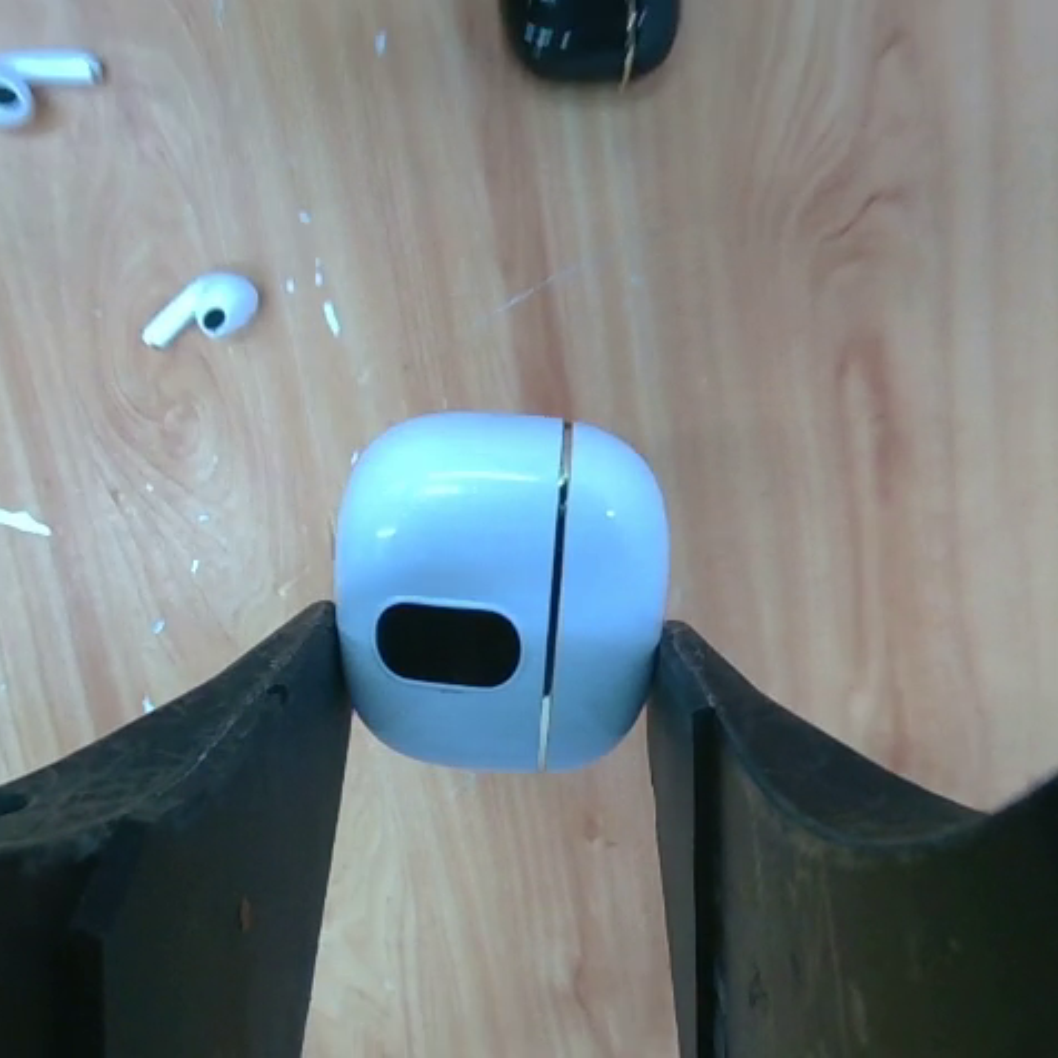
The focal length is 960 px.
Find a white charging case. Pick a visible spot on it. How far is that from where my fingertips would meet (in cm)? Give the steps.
Where the fingertips would meet: pixel (499, 634), depth ~ 14.9 cm
White charging case: pixel (501, 547), depth ~ 11.5 cm
Ahead = object depth - fingertip depth = 11.5 - 14.9 = -3.4 cm
Right of the fingertips ~ 0.2 cm
Down from the fingertips ~ -1.5 cm
Straight-line distance = sqrt(ahead**2 + right**2 + down**2) = sqrt((-3.4)**2 + 0.2**2 + (-1.5)**2) = 3.7 cm
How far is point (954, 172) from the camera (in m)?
0.269
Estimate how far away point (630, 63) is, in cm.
23.3
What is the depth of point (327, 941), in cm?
30.5
